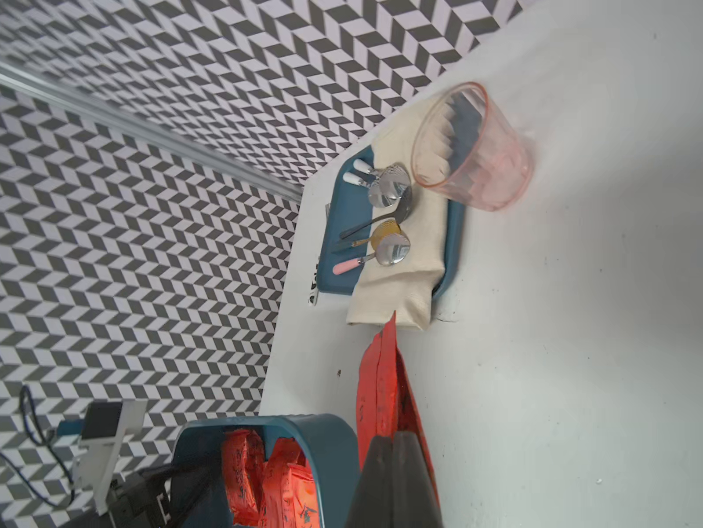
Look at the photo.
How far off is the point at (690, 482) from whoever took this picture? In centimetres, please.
13.2 cm
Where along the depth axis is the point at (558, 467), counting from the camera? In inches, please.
6.8 in
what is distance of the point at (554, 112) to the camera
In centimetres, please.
24.0 cm
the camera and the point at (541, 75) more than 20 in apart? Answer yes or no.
no
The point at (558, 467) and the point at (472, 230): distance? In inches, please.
6.9 in
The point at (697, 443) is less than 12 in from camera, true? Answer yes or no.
yes
